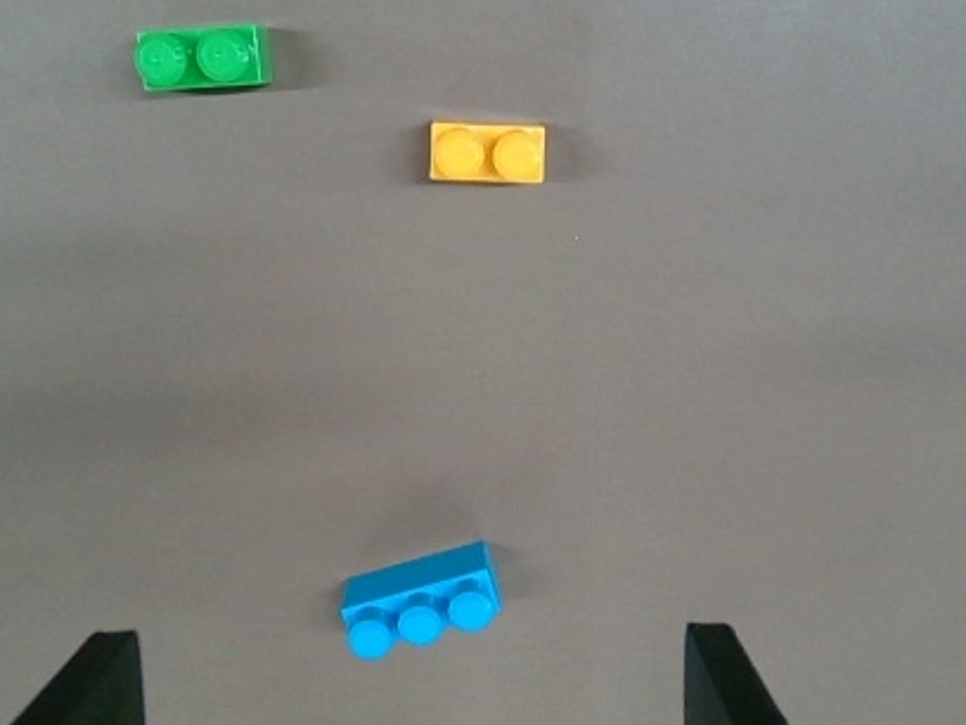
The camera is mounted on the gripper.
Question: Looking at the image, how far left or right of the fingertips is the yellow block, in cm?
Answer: 0.8 cm right

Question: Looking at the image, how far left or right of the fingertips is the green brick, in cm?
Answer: 13.5 cm left

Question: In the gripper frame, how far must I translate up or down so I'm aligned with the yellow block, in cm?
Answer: 10.9 cm up

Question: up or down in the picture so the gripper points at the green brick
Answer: up

